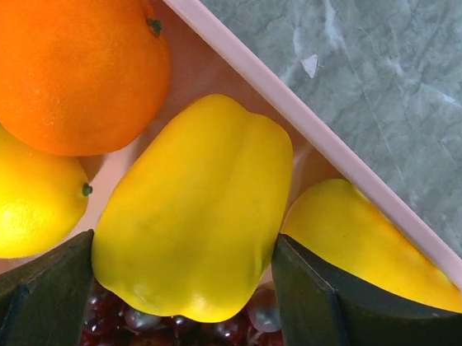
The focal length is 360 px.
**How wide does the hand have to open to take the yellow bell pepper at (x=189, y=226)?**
Roughly 6.0 cm.

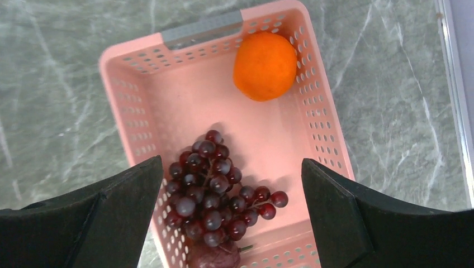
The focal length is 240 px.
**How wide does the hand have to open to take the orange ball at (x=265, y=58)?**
Roughly 6.6 cm.

